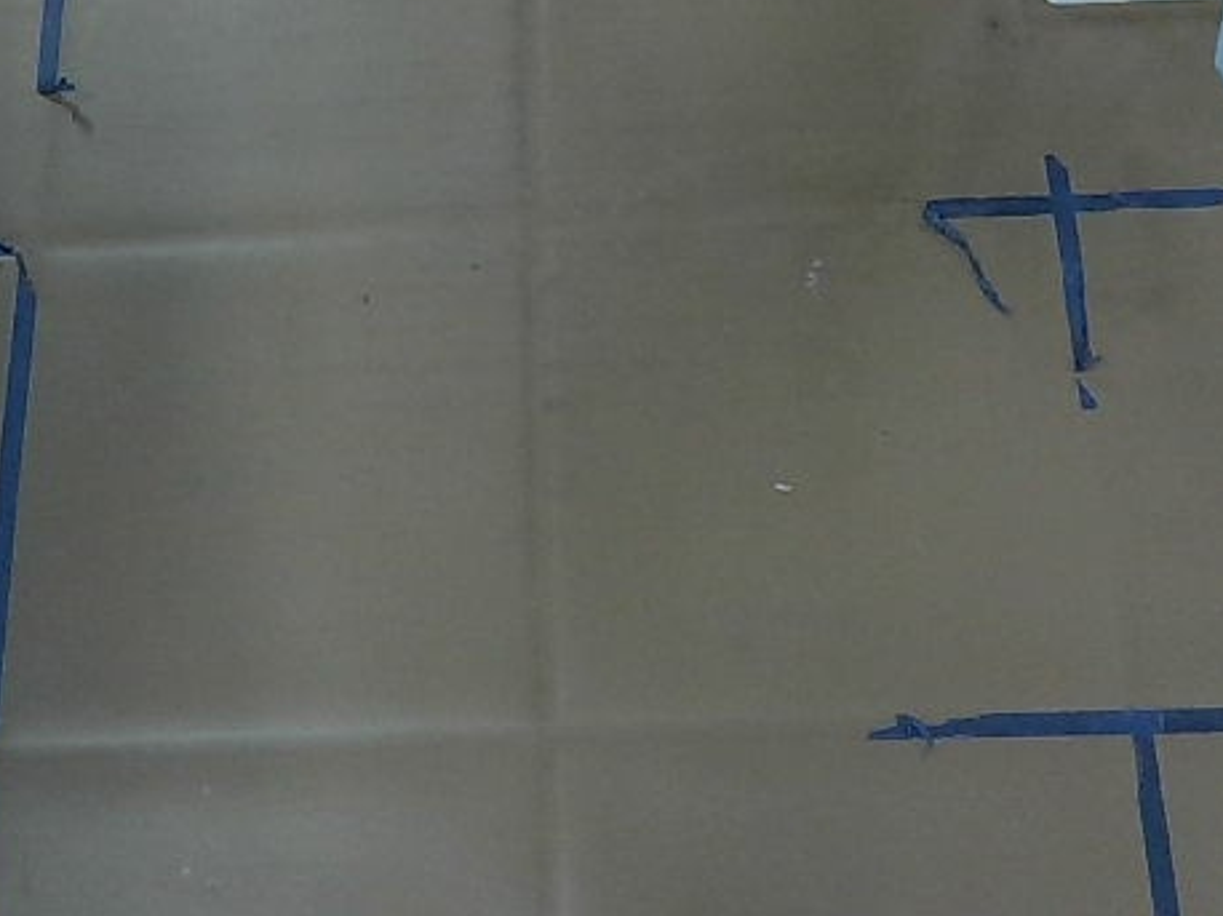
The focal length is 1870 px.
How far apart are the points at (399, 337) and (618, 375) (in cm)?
10.3
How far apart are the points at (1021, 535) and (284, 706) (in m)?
0.33
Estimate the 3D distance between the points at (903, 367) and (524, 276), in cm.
17.9
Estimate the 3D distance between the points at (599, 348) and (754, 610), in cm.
13.8
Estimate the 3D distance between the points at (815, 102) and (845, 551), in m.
0.22
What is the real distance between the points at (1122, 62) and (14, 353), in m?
0.55
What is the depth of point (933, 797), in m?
0.77
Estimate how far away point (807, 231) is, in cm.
87.5
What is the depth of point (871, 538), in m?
0.81
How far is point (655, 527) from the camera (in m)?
0.82
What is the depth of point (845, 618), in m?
0.80
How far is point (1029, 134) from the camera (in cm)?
89.2
